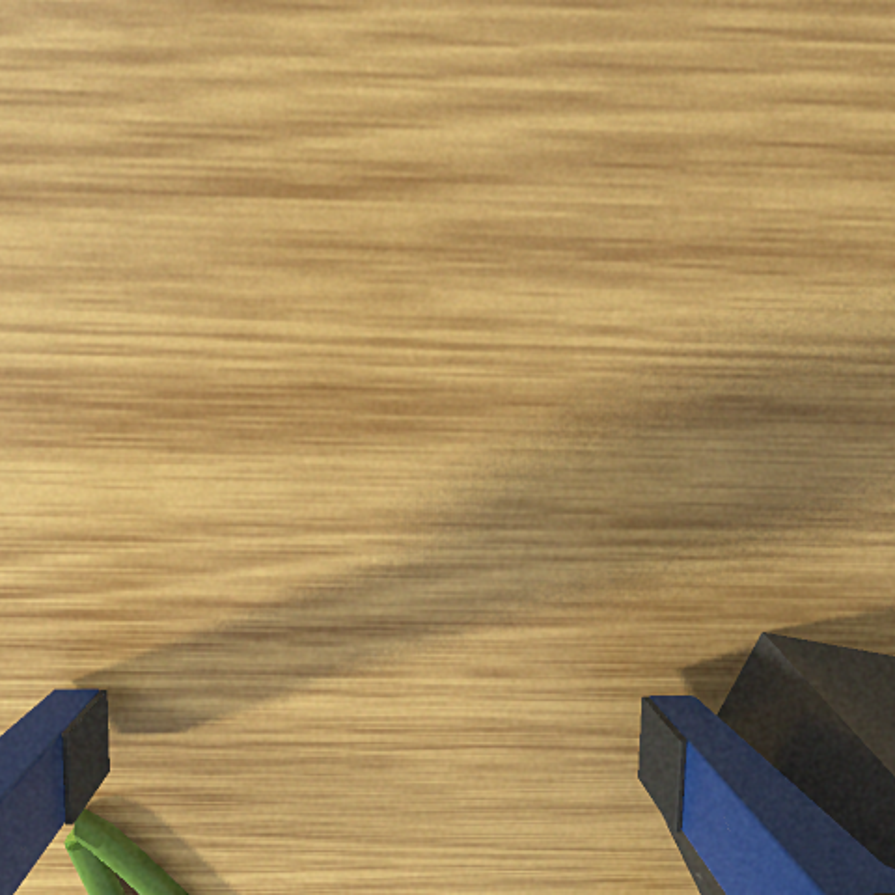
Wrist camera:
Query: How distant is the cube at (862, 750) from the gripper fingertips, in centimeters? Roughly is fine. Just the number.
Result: 8
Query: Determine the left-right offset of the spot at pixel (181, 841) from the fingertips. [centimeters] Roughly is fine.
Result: left by 4
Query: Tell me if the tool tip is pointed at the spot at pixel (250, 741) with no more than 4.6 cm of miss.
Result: Yes
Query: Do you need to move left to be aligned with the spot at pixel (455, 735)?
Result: No
